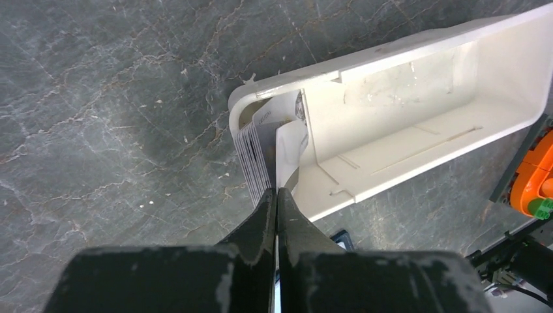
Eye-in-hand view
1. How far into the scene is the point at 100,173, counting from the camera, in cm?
19.3 cm.
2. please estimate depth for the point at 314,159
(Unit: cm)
25.2 cm.
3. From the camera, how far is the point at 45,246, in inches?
7.8 in.
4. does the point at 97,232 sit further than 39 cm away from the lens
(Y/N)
N.
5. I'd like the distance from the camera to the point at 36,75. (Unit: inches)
6.4 in.
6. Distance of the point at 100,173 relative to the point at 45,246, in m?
0.066 m.
